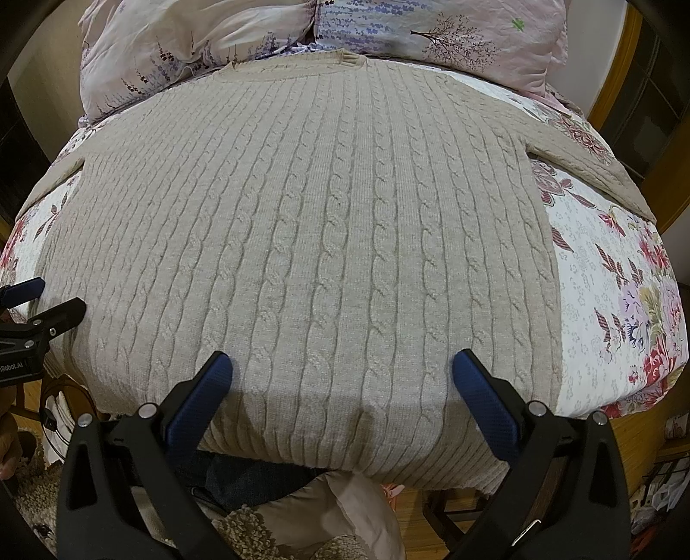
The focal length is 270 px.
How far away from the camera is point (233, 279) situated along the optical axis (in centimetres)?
11.1

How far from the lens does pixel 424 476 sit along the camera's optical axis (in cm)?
8.9

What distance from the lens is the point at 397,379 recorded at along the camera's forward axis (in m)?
0.094

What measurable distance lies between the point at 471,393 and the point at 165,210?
0.183 meters

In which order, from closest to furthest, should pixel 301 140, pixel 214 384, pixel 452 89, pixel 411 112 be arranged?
pixel 214 384 < pixel 301 140 < pixel 411 112 < pixel 452 89

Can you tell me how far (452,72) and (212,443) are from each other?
1.648 feet

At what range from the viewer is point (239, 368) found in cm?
9.5

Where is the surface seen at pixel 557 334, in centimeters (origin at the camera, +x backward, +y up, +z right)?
(-10.2, -2.7, 11.0)

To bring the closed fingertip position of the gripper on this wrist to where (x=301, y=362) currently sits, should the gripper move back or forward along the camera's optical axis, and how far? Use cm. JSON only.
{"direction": "back", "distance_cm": 3.3}

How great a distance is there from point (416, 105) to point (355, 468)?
10.27 inches

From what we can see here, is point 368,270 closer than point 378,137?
Yes

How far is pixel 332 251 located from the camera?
11.7cm

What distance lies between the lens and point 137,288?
10.7cm

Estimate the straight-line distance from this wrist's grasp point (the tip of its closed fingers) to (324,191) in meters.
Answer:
0.085

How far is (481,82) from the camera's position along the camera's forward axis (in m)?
0.281

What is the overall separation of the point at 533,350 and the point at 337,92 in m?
0.252

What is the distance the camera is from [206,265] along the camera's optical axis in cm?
11.3

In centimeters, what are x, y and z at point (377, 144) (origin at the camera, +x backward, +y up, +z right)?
(-15.6, 9.0, 2.2)

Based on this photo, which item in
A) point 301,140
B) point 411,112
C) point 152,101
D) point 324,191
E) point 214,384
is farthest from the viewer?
point 152,101

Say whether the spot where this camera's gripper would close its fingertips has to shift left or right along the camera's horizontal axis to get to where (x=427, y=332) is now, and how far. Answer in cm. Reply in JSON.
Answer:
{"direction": "right", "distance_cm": 3.2}

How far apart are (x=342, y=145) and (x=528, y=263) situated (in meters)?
0.132

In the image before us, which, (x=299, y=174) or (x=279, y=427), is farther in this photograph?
(x=299, y=174)

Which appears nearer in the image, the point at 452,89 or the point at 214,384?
the point at 214,384

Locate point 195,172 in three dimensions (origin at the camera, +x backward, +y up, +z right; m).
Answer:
(-0.147, 0.073, -0.099)

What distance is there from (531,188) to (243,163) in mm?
197

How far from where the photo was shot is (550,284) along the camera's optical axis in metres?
0.113

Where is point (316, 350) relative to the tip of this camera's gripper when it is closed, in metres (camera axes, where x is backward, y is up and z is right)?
(0.031, 0.011, -0.012)
